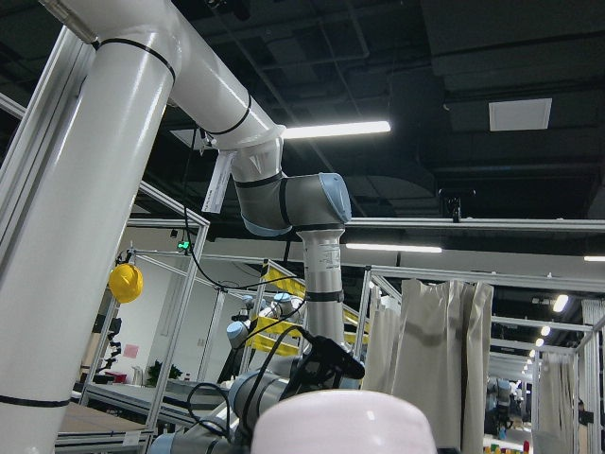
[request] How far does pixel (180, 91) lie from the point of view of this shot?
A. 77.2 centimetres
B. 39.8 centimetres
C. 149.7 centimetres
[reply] A
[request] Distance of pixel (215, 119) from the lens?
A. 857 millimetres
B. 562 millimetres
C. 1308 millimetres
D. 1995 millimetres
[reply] A
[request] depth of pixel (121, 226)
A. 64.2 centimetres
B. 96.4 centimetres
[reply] A
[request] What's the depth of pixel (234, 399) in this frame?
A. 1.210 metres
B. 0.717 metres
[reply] B
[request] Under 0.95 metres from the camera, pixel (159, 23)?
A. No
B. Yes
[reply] B
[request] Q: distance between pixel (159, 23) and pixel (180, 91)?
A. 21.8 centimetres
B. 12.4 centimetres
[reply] B
